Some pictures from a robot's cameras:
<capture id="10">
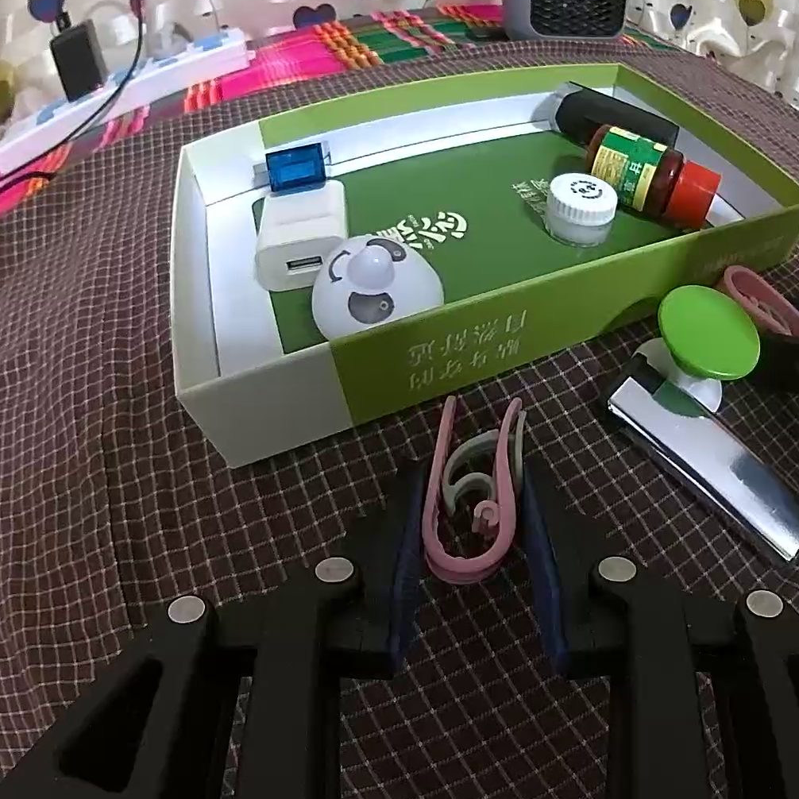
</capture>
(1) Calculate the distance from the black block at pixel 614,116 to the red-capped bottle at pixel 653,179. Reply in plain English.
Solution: Roughly 5.5 cm.
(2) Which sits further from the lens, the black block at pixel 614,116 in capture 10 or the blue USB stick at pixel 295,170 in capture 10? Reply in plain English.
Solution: My answer is the black block.
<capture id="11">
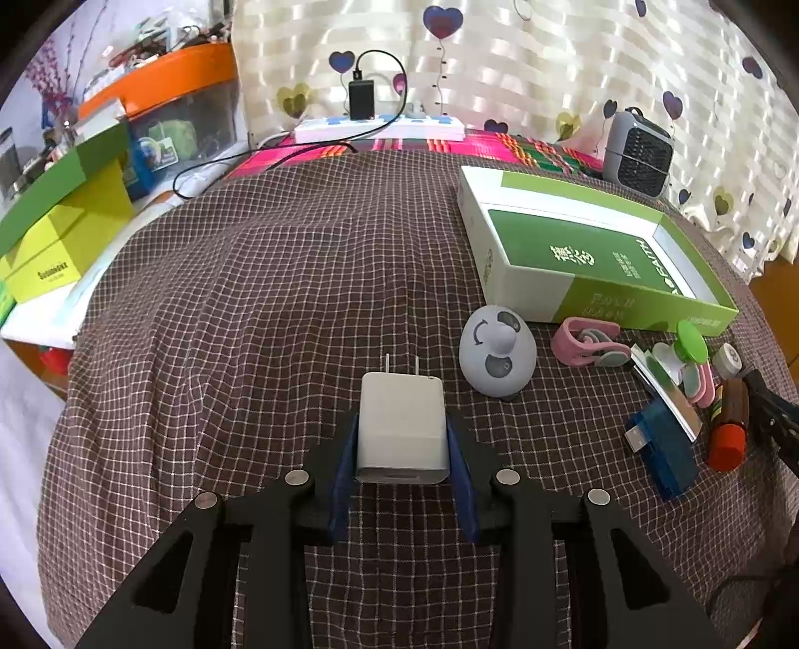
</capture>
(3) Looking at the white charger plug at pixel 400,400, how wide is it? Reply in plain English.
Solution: Around 3.0 cm, I'd say.
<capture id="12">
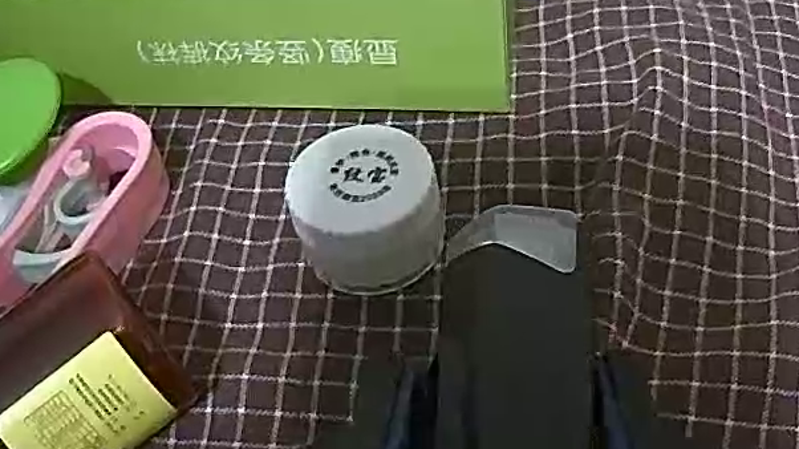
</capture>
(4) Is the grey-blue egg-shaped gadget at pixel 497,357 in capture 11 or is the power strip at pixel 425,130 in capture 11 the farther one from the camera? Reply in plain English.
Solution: The power strip is farther.
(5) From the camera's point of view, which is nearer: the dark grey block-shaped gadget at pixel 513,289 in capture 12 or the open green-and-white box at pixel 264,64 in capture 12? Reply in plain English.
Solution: The dark grey block-shaped gadget is closer.
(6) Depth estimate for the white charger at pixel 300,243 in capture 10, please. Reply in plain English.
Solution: Estimated at 15.0 cm.
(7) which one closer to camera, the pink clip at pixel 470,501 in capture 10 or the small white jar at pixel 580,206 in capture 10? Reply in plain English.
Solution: The pink clip is closest.
